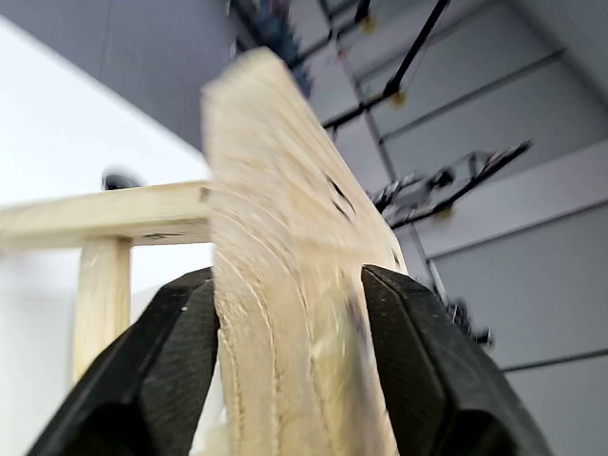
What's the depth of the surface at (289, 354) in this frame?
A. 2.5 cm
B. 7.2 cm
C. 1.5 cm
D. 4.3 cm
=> B
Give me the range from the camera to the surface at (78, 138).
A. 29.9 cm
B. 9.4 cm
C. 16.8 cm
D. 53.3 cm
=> A
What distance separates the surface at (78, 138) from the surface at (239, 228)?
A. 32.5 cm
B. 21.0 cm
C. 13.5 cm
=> A
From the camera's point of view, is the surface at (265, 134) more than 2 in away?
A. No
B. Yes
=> B
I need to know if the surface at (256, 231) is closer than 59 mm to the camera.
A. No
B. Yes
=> A
